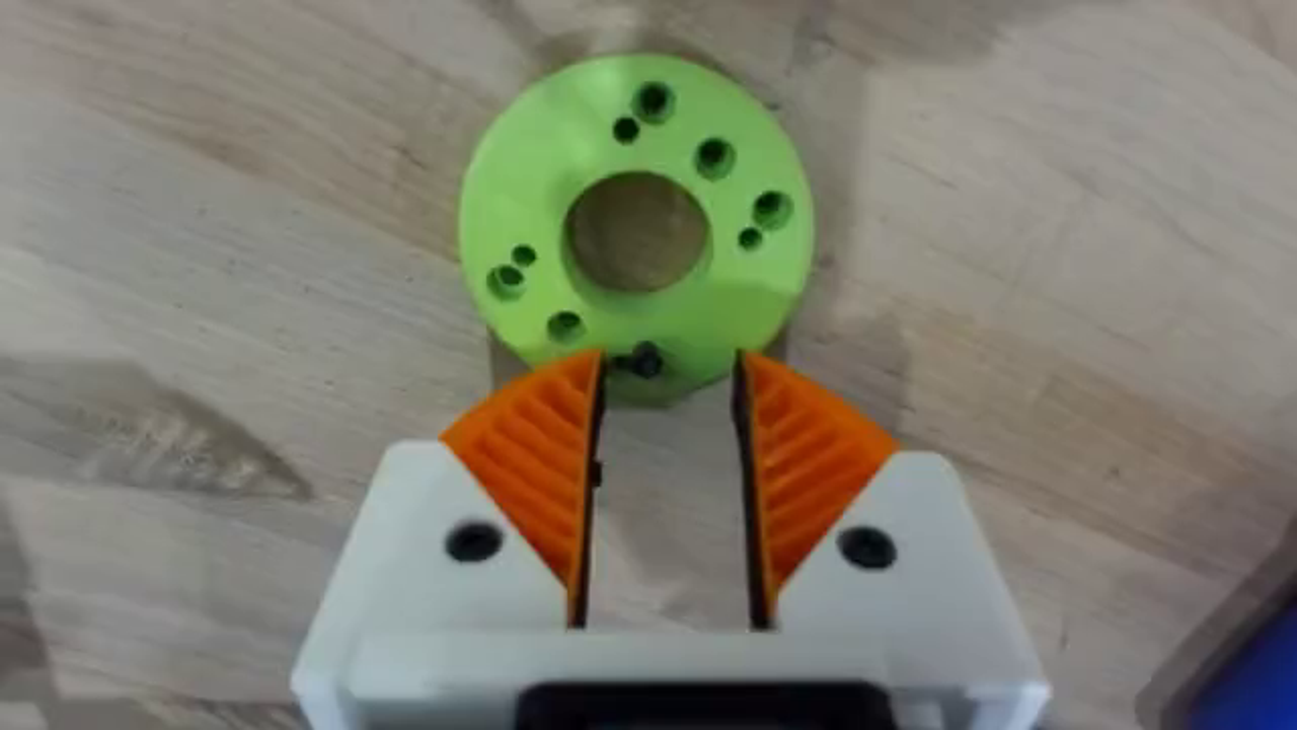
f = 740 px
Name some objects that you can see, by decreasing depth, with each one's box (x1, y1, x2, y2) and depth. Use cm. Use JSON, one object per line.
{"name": "small black screw", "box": [612, 341, 665, 379], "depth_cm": 18.0}
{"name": "green plastic ring", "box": [460, 55, 815, 404], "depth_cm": 16.0}

